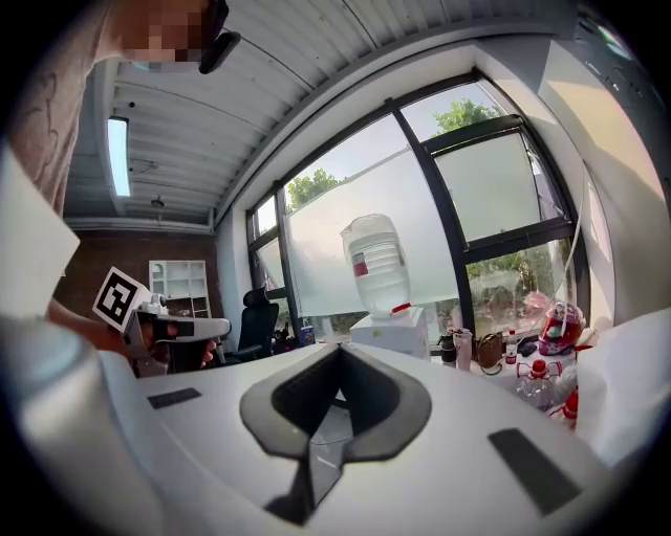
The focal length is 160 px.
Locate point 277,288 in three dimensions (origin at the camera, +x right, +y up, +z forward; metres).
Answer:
(-0.837, -0.289, 2.006)

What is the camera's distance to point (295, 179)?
1.82m

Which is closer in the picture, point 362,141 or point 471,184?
point 471,184

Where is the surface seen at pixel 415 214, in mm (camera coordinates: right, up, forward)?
(549, 386, 1076)

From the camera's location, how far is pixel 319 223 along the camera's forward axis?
1.60 metres

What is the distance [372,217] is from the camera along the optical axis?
2.268 ft

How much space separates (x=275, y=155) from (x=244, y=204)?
109.6 centimetres

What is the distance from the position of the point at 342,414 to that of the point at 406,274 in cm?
120.2

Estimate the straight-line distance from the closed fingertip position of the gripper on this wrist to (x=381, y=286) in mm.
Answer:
569

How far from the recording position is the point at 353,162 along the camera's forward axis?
4.441 ft

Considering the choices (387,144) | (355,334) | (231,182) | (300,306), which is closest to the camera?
(355,334)

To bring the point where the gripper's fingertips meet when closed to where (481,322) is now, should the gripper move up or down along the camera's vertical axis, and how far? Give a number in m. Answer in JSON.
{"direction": "down", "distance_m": 0.330}

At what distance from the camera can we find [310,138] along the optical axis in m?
1.39

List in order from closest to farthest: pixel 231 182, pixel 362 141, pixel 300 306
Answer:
pixel 362 141 → pixel 300 306 → pixel 231 182

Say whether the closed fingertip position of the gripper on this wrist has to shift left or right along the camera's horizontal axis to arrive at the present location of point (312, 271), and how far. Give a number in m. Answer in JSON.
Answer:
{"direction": "left", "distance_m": 0.288}

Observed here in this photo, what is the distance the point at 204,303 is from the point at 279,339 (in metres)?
1.76

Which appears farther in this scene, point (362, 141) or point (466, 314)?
point (362, 141)

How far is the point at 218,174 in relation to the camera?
174.3 cm

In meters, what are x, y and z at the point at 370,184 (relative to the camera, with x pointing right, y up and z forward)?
(0.256, 0.705, 1.269)

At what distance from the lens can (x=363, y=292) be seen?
0.71 metres

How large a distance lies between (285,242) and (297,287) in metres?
0.56

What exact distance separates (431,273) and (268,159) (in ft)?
6.75

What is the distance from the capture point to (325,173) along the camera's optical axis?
1.55 metres

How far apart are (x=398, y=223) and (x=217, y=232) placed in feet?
10.80

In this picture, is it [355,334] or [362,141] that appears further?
[362,141]

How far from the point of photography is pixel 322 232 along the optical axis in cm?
158.2

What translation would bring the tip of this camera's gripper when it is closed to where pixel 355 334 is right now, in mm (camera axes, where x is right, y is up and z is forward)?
(74, -247, 563)
